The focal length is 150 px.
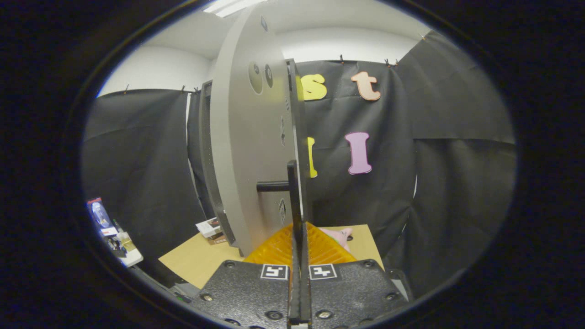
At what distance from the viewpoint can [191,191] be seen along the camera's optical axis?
102.1 centimetres

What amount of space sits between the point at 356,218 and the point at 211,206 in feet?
3.83

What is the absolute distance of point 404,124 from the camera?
783mm

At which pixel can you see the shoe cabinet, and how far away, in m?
(205, 151), 0.506 m

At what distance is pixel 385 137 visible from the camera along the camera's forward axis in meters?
0.84

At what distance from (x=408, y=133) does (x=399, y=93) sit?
0.34 m

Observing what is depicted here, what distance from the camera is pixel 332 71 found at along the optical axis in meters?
0.82

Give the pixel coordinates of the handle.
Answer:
[292, 192]

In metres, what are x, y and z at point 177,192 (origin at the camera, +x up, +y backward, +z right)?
(-0.203, -0.907, -0.952)

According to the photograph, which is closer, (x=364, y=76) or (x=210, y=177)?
(x=210, y=177)

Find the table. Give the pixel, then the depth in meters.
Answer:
(192, 260), 0.506 meters

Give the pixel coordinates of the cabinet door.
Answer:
(249, 151)

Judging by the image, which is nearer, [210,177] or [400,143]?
[210,177]

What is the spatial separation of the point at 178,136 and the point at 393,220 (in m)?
1.90

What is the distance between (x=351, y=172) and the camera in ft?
3.04

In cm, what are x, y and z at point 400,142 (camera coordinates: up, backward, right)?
(21.4, -81.8, 69.9)

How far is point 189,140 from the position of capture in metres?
1.02

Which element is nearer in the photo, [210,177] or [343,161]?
[210,177]

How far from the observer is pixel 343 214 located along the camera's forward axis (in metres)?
1.00

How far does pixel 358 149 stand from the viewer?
889 mm

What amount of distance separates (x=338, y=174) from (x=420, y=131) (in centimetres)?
66.1
